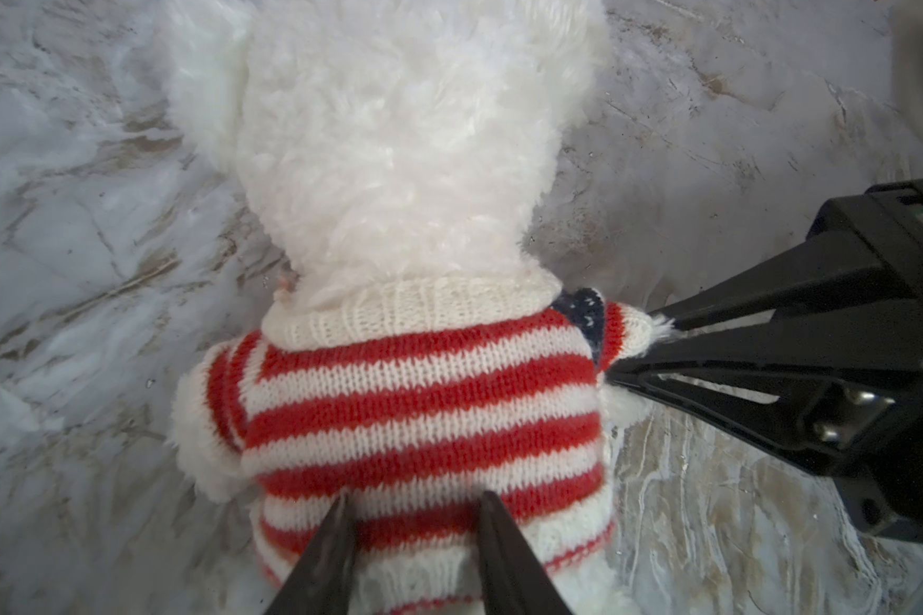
**to point at the red-and-white striped sweater located at column 408, row 394 how must the gripper move in left right and up down
Reply in plain English.**
For a straight-on approach to the red-and-white striped sweater located at column 408, row 394, shift the end effector 0.0 inches to the left and 1.1 inches up.

**At what distance from the camera does the red-and-white striped sweater located at column 408, row 394 appear? Reply in plain English.**
From the lens, the red-and-white striped sweater located at column 408, row 394 is about 3.6 inches away.

